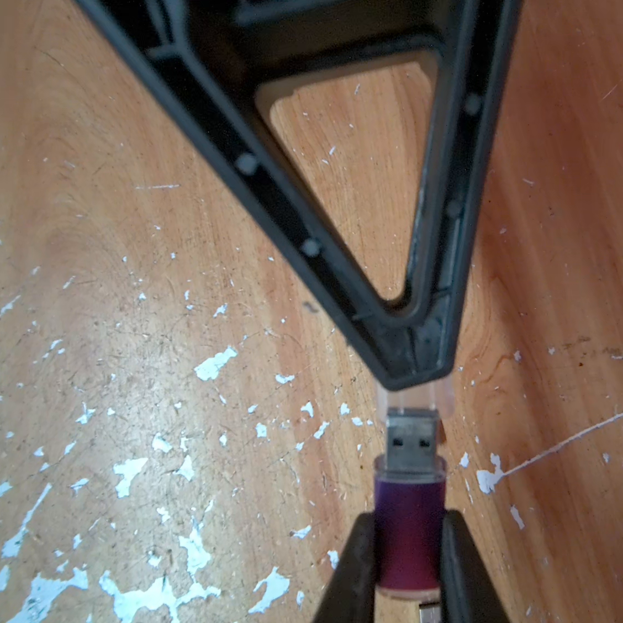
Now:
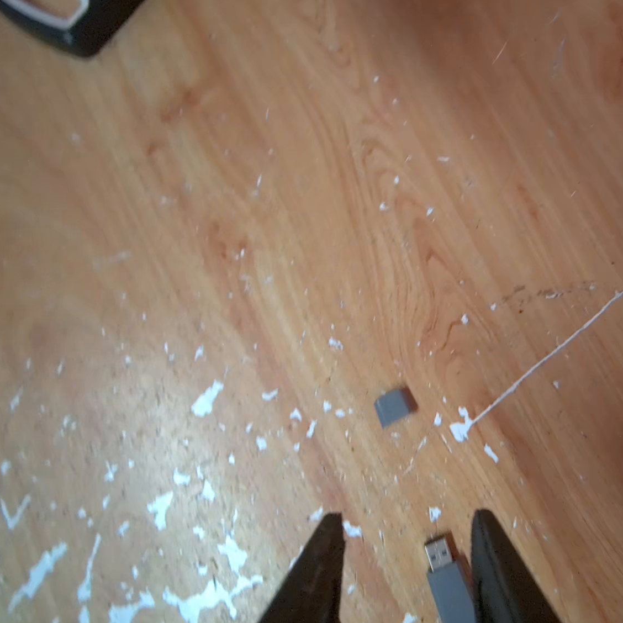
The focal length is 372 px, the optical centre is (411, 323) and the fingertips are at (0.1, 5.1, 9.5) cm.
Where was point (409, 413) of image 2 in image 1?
[435, 443]
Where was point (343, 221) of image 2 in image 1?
[410, 215]
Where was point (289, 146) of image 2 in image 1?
[371, 125]
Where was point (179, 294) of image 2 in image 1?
[217, 243]
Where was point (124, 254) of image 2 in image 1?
[171, 185]
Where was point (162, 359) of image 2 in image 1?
[179, 306]
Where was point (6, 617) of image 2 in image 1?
out of view
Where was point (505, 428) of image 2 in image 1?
[538, 492]
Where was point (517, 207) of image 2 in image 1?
[598, 252]
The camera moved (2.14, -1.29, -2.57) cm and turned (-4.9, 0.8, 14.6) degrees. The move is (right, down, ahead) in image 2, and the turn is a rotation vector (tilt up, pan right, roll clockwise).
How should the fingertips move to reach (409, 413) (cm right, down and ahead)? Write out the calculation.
Same point in image 1: (435, 443)
Lens distortion: small
Corrected for the turn = (435, 443) rotated by (4.9, -0.8, -14.6) degrees = (454, 400)
Parallax in x = 454 − 409 = 45 px
Pixels from centre = 454 − 411 = 43 px
Depth = (focal length × move right − pixels from centre × move ahead) ÷ parallax = (372 × 2.14 − 43 × (-2.57)) ÷ 45 = (796.08 − (-110.51)) ÷ 45 = 906.59 ÷ 45 = 20.1 cm
Right of the camera ≈ -0.1 cm
Down from the camera ≈ 4.5 cm
Offset = (right, down, depth) − fingertips = (-0.1, 4.5, 20.1) − (0.1, 5.1, 9.5) = (-0.2, -0.6, 10.6) cm
Between the fingers? no
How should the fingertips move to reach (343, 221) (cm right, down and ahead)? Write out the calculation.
Same point in image 1: (410, 215)
Lens distortion: small
Corrected for the turn = (410, 215) rotated by (4.9, -0.8, -14.6) degrees = (373, 184)
Parallax in y = 184 − 221 = -37 px
Pixels from centre = 184 − 323 = -139 px
Depth = (focal length × move down − pixels from centre × move ahead) ÷ parallax = (372 × (-1.29) − (-139) × (-2.57)) ÷ (-37) = (-479.88 − 357.23) ÷ (-37) = -837.11 ÷ (-37) = 22.6 cm
Right of the camera ≈ -4.1 cm
Down from the camera ≈ -5.8 cm
Offset = (right, down, depth) − fingertips = (-4.1, -5.8, 22.6) − (0.1, 5.1, 9.5) = (-4.2, -10.9, 13.1) cm
Between the fingers? no
